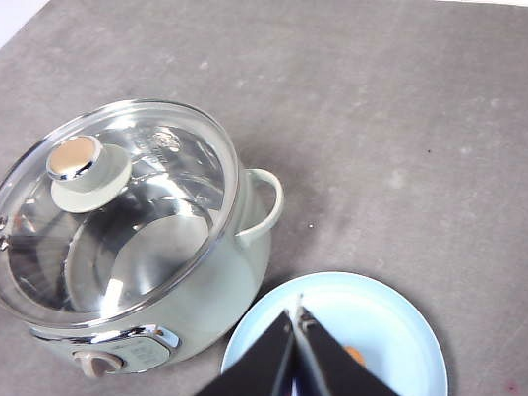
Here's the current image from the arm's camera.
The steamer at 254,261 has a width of 26.1 centimetres.
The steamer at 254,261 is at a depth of 41.3 centimetres.
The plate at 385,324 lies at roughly 42.5 centimetres from the camera.
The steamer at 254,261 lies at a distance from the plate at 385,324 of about 14.0 centimetres.
